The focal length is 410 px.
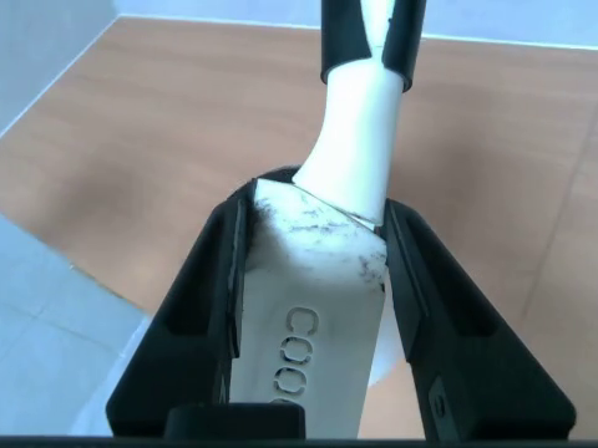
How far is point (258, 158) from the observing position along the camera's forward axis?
2.095 ft

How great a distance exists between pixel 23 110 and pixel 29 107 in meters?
0.016

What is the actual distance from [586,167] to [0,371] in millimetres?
1422

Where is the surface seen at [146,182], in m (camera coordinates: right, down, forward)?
(-0.265, -0.073, 0.692)

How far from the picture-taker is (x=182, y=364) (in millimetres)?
73

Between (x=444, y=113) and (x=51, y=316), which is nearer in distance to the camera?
(x=444, y=113)

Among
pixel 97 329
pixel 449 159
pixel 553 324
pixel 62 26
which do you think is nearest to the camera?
pixel 553 324

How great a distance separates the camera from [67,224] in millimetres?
705

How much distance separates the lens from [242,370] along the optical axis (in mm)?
125

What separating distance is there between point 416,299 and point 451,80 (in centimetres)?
58.6

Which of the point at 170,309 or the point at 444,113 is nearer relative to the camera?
the point at 170,309

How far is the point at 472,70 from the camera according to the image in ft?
1.955

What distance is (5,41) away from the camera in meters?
0.884

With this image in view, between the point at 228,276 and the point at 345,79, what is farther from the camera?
the point at 345,79

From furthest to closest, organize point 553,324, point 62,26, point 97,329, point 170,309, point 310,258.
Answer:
point 97,329
point 62,26
point 553,324
point 310,258
point 170,309

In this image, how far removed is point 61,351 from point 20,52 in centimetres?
88.0

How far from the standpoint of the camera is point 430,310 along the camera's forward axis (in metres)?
0.091

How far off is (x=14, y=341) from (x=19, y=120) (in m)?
0.624

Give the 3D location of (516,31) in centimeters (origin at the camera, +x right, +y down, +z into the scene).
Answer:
(30.6, -27.2, 57.6)

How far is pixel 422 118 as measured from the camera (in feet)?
1.897

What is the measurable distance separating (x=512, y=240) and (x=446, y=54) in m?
0.332

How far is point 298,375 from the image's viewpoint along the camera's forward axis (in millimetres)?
127

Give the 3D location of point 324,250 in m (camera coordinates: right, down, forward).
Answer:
(0.008, 0.008, 0.123)
